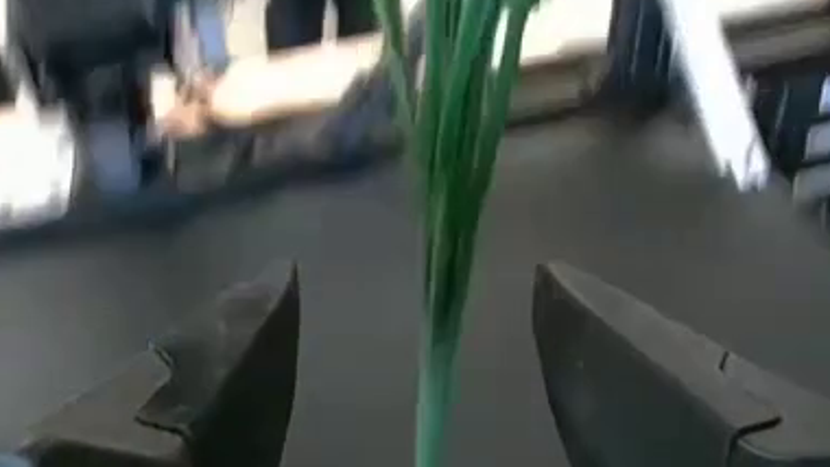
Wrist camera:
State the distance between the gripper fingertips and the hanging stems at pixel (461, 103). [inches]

Around 1.4 in to the hanging stems at pixel (461, 103).

